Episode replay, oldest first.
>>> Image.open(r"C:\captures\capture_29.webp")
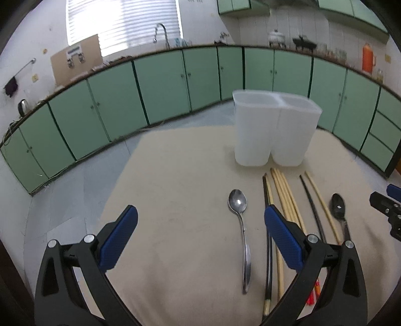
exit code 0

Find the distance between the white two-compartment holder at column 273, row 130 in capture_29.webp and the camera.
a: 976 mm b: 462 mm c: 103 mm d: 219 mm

d: 219 mm

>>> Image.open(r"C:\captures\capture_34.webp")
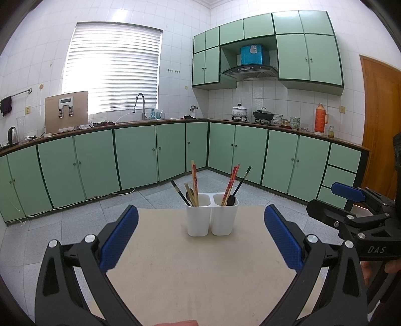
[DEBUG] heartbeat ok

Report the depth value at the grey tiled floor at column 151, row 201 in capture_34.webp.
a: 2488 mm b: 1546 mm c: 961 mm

b: 1546 mm

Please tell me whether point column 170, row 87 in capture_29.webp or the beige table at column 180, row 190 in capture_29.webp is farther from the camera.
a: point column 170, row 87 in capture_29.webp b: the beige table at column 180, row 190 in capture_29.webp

a: point column 170, row 87 in capture_29.webp

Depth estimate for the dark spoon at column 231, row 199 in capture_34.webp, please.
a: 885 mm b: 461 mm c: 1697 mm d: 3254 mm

b: 461 mm

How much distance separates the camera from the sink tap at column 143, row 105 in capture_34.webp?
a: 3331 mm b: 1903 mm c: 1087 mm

b: 1903 mm

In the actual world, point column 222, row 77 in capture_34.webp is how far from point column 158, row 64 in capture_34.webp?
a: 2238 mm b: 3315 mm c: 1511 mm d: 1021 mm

d: 1021 mm

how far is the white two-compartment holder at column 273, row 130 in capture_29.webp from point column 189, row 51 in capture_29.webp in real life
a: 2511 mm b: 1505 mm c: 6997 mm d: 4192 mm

b: 1505 mm

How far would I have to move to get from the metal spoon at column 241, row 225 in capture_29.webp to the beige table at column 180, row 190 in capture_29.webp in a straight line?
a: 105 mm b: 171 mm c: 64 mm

a: 105 mm

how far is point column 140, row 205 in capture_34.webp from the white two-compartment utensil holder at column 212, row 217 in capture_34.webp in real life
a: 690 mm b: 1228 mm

b: 1228 mm

